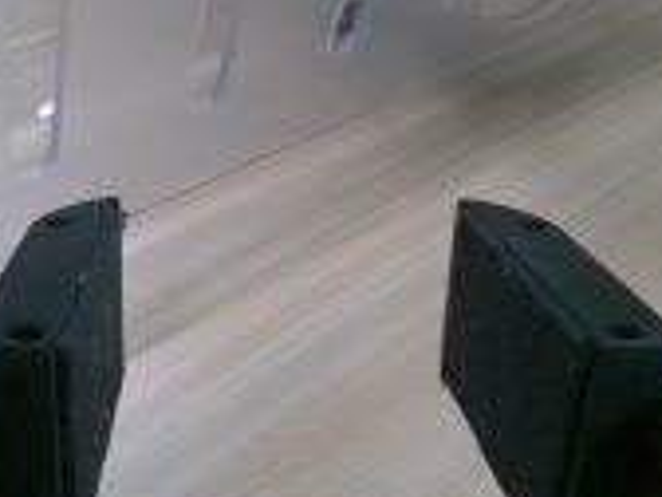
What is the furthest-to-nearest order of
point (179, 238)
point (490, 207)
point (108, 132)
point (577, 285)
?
point (179, 238) > point (108, 132) > point (490, 207) > point (577, 285)

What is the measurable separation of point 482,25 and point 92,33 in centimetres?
12.8

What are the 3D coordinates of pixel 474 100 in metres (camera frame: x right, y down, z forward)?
(0.039, -0.040, 0.242)

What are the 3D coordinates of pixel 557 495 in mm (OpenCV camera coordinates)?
(22, 24, 86)

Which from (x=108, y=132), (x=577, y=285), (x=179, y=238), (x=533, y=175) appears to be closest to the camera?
(x=577, y=285)

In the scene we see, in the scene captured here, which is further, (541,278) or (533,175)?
(533,175)

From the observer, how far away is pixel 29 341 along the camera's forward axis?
79 millimetres

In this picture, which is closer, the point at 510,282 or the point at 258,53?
the point at 510,282

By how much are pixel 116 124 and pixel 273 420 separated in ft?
0.213

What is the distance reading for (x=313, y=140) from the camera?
0.716 ft

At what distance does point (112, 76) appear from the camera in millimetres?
151

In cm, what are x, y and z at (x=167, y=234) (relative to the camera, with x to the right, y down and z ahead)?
(-3.7, -0.3, 18.9)

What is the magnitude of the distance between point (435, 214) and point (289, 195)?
0.036m

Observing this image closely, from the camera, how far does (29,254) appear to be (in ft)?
0.308

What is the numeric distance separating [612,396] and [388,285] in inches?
4.45

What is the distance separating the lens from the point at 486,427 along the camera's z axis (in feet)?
0.336

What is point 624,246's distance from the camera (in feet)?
0.719

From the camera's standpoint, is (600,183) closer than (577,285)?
No

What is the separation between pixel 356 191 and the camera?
21.1cm

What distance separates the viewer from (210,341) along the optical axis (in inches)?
6.87

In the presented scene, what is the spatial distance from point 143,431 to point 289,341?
0.121 feet

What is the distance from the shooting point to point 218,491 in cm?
15.5

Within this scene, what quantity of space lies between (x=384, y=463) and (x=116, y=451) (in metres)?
0.051
